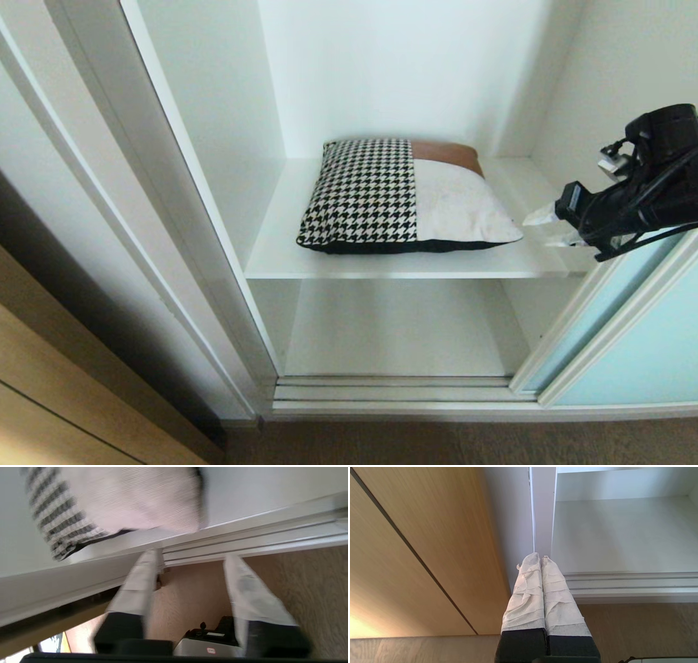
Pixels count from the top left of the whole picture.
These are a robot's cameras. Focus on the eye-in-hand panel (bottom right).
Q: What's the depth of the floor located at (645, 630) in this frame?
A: 73.8cm
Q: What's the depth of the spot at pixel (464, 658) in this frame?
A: 70.6cm
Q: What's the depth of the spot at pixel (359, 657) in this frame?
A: 71.5cm
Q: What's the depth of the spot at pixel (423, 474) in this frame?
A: 23.6cm
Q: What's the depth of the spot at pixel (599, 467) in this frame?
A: 48.4cm
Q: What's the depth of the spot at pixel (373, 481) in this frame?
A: 23.6cm
